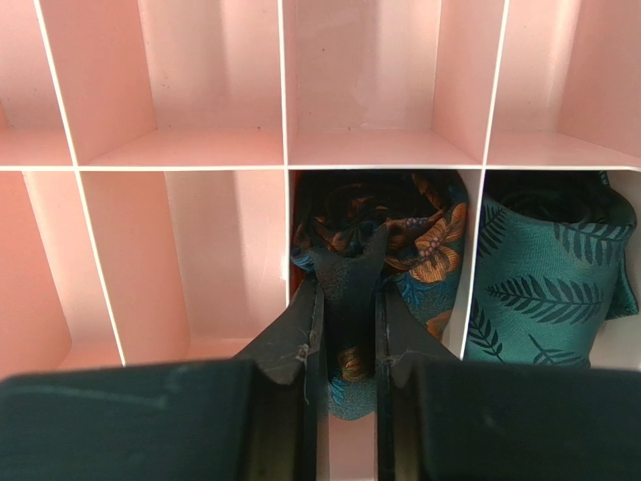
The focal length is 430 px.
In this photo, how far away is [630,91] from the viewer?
0.459ft

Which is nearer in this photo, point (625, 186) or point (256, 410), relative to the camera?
point (256, 410)

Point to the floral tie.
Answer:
(420, 240)

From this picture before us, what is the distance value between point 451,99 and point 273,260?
109 mm

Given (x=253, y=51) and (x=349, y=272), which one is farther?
(x=253, y=51)

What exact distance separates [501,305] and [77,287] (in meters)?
0.194

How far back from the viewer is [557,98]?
179mm

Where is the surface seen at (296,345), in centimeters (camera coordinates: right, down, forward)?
(-0.5, 2.1, 8.8)

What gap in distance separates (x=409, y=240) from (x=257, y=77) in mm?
95

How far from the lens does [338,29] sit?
0.560 feet

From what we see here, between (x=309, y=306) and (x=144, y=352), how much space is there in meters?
0.096

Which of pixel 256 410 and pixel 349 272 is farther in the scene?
pixel 349 272

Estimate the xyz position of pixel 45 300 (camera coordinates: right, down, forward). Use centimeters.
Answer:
(-12.7, 2.8, 21.0)

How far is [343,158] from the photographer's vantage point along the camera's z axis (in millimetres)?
134

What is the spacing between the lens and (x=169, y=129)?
18.5 centimetres

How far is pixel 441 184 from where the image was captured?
0.495 ft

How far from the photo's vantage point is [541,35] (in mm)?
170

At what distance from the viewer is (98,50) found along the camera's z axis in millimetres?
139
